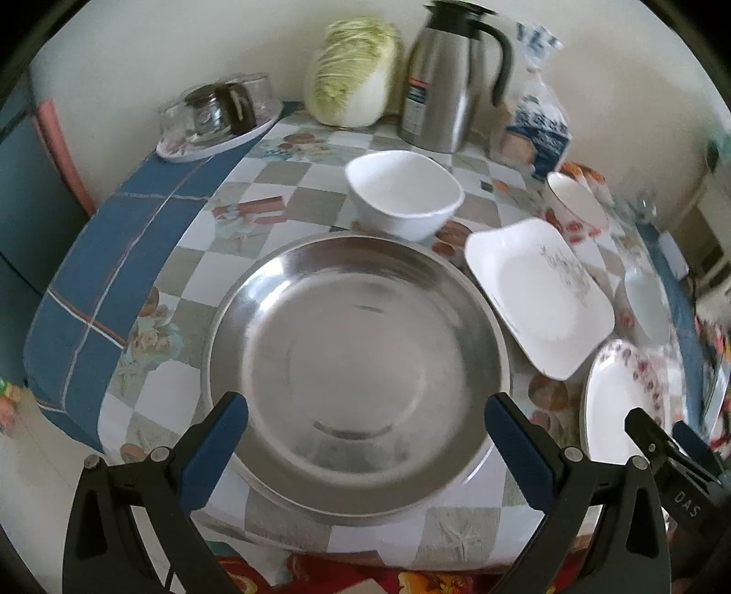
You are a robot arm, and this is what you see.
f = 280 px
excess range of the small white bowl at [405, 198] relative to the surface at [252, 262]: 0.048 m
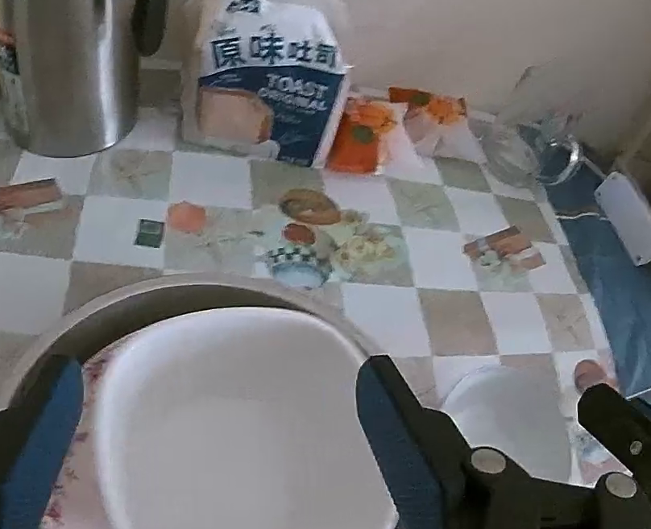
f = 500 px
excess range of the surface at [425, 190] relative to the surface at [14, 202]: 0.154 m
